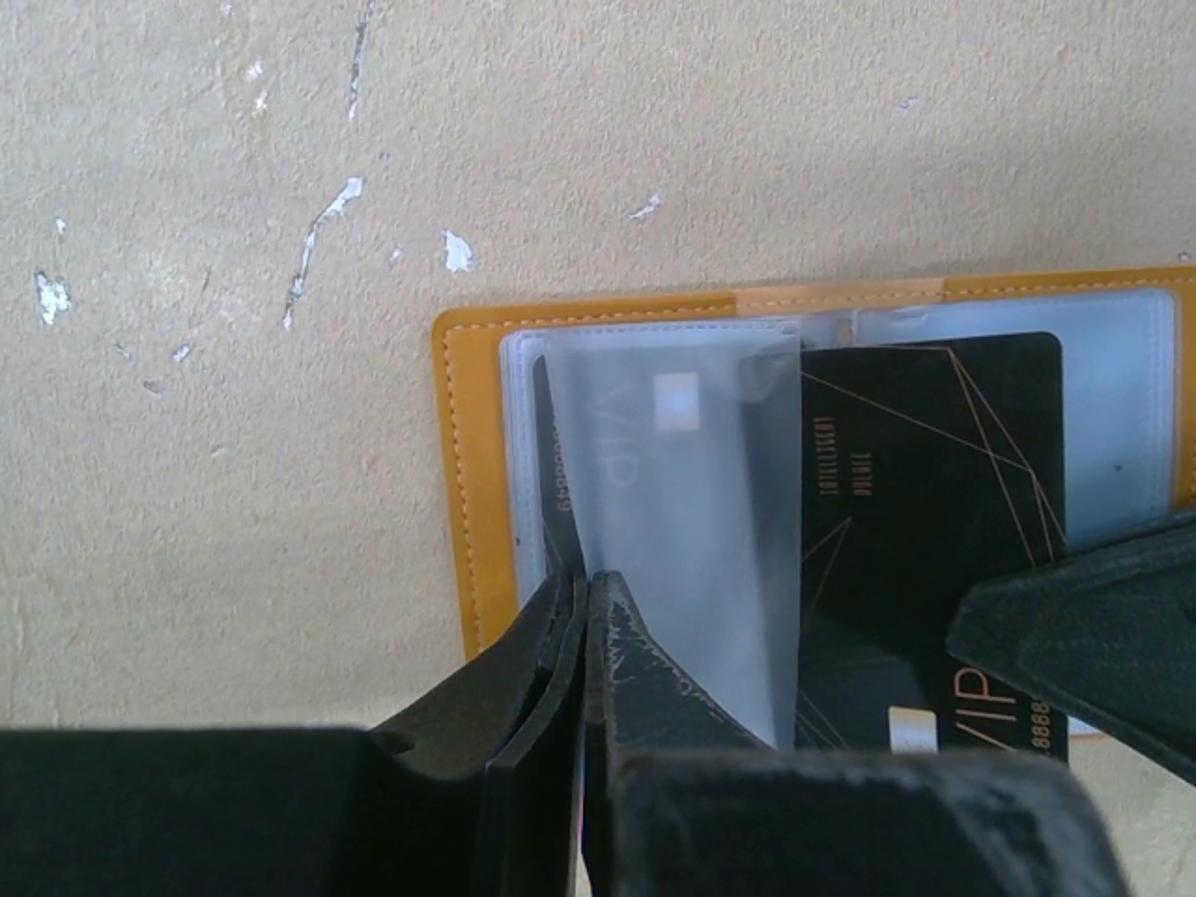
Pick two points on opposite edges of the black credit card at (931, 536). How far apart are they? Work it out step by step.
Actual size ≈ 6.5 cm
Endpoints: (931, 342), (931, 711)
Size in pixels = 711 - 342 = 369 px
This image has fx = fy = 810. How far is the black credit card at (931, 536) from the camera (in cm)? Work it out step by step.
Distance = focal length * actual size / size in pixels = 810 * 6.5 / 369 = 14.3 cm
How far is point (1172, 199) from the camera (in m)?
0.167
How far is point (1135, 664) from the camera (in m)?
0.124
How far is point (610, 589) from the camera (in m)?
0.131
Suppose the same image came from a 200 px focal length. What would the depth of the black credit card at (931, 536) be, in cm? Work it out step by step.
Distance = focal length * actual size / size in pixels = 200 * 6.5 / 369 = 3.5 cm
